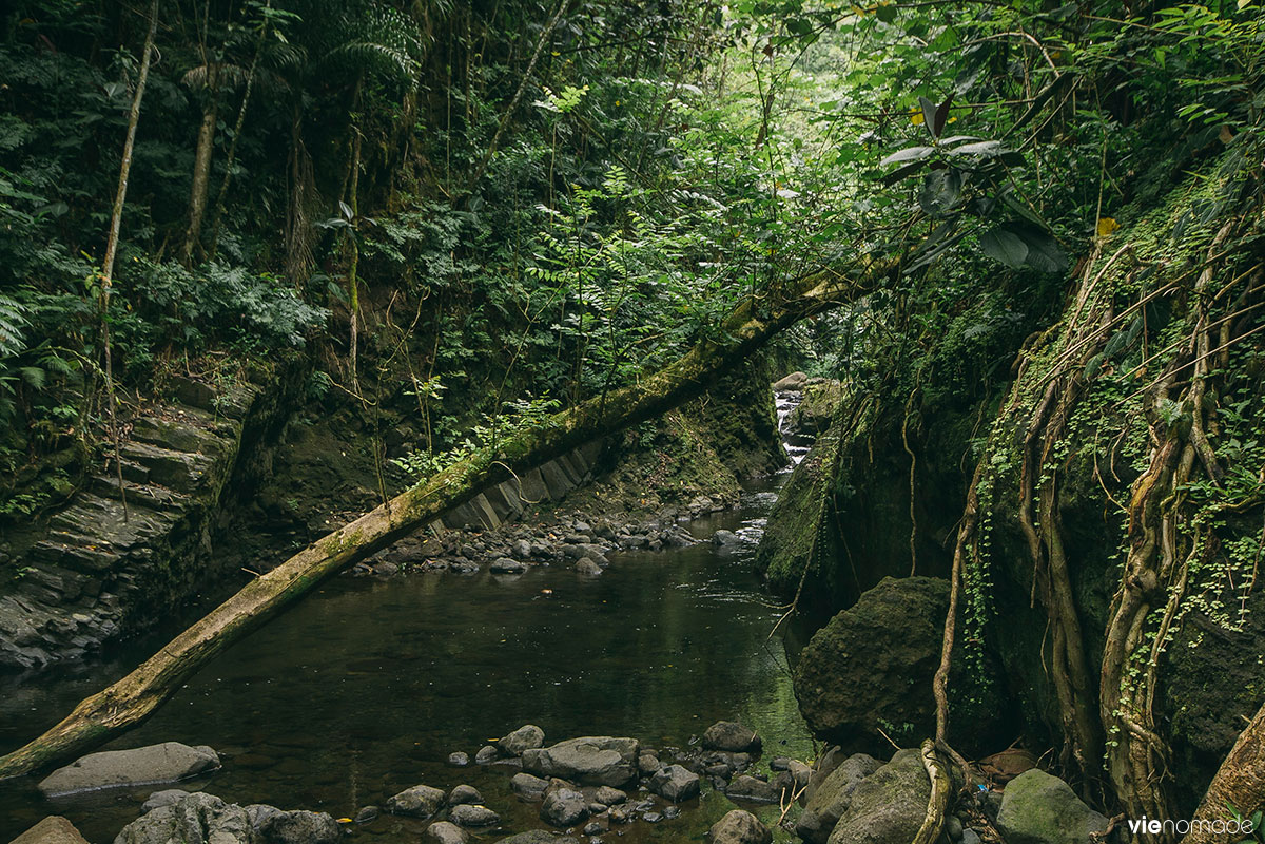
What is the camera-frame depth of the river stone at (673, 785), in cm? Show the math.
Opposite edges: (648, 783), (699, 783)
Physical span across the line of sight ≈ 26.3 cm
Span in pixels = 699 − 648 = 51 px
Focal length ≈ 800 px
Depth = focal length × physical span / span in pixels = 800 × 26.3 / 51 = 412.5 cm
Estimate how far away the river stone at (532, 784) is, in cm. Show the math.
Opposite edges: (510, 779), (546, 792)
Physical span across the line of sight ≈ 20.0 cm
Span in pixels = √((546 − 510)² + (792 − 779)²) = 38 px
Depth = focal length × physical span / span in pixels = 800 × 20.0 / 38 = 421.1 cm
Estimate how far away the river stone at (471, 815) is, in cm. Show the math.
Opposite edges: (449, 815), (499, 815)
Physical span across the line of sight ≈ 23.9 cm
Span in pixels = 499 − 449 = 50 px
Depth = focal length × physical span / span in pixels = 800 × 23.9 / 50 = 382.4 cm
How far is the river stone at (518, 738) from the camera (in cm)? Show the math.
Opposite edges: (499, 749), (543, 732)
Physical span across the line of sight ≈ 28.1 cm
Span in pixels = √((543 − 499)² + (749 − 732)²) = 47 px
Depth = focal length × physical span / span in pixels = 800 × 28.1 / 47 = 478.3 cm
